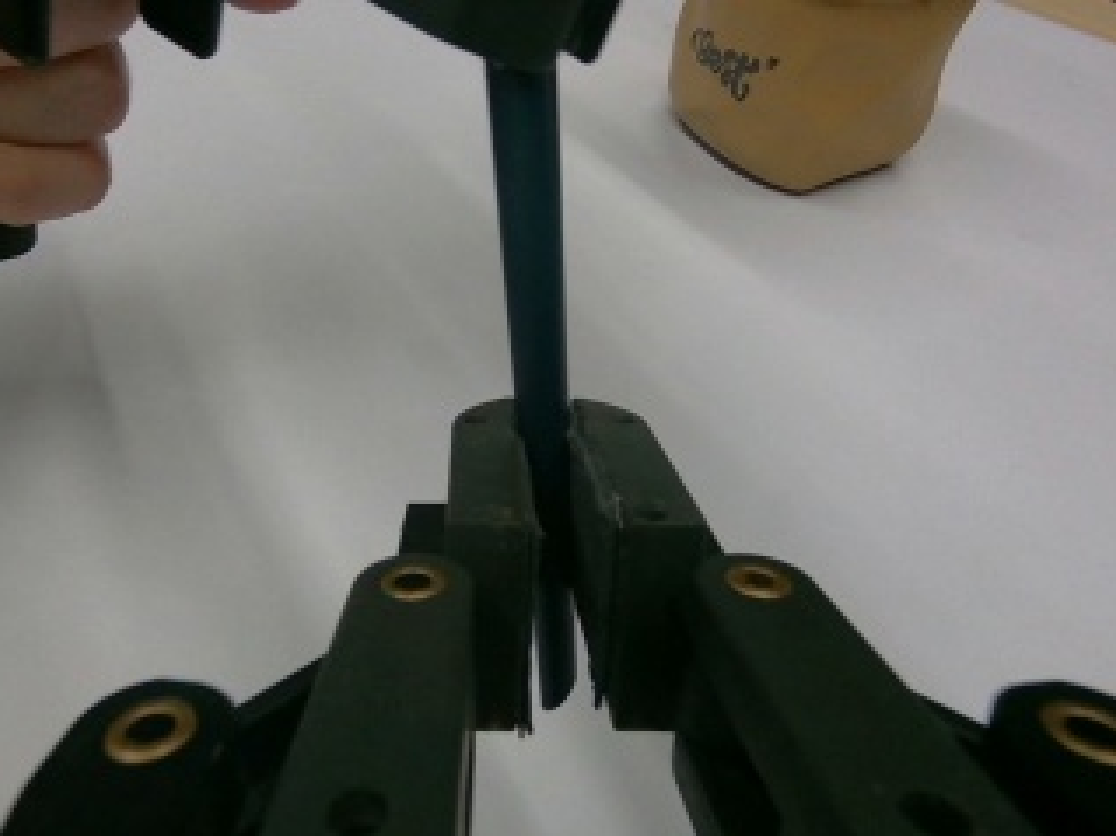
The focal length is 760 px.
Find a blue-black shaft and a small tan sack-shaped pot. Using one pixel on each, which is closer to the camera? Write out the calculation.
Blue-black shaft: pixel (523, 92), depth ≈ 7.2 cm
Small tan sack-shaped pot: pixel (806, 78), depth ≈ 21.3 cm
Comparison: 7.2 < 21.3
Answer: blue-black shaft
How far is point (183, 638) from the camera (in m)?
0.147
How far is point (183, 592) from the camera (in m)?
0.153
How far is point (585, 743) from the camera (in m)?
0.131
